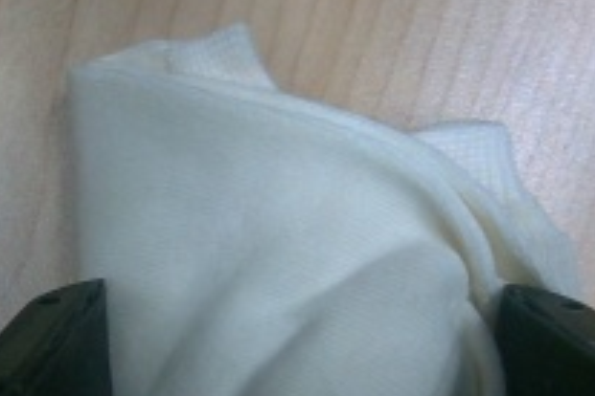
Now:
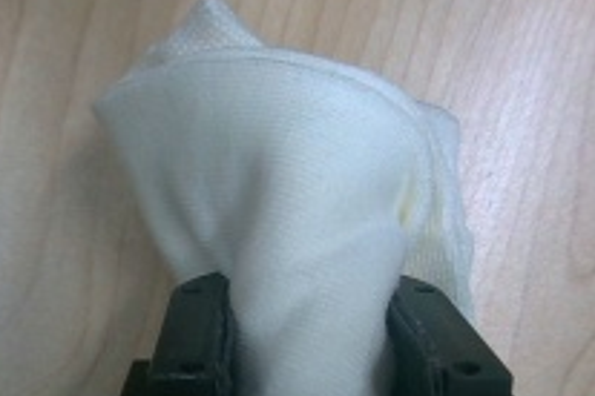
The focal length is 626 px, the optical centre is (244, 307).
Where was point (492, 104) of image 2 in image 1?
[573, 62]
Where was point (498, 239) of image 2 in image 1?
[573, 225]
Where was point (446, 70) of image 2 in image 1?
[519, 19]
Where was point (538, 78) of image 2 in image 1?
out of view
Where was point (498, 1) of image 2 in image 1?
out of view
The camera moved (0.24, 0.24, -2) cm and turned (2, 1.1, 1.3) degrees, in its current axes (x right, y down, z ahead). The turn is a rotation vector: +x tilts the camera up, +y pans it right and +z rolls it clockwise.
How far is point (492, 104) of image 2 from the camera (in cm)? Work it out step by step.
Match in image 1: (573, 62)
Lens distortion: small
Corrected for the turn = (573, 62) rotated by (-2, -1.1, -1.3) degrees = (548, 82)
Shift in x = 548 − 492 = 56 px
Pixels from centre = 548 − 244 = 304 px
Depth = (focal length × move right − pixels from centre × move ahead) ÷ shift = (626 × 0.24 − 304 × (-2)) ÷ 56 = (150.24 − (-608)) ÷ 56 = 758.24 ÷ 56 = 13.5 cm
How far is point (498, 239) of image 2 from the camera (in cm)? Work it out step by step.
Match in image 1: (573, 225)
Lens distortion: small
Corrected for the turn = (573, 225) rotated by (-2, -1.1, -1.3) degrees = (555, 241)
Shift in x = 555 − 498 = 57 px
Pixels from centre = 555 − 244 = 311 px
Depth = (focal length × move right − pixels from centre × move ahead) ÷ shift = (626 × 0.24 − 311 × (-2)) ÷ 57 = (150.24 − (-622)) ÷ 57 = 772.24 ÷ 57 = 13.5 cm
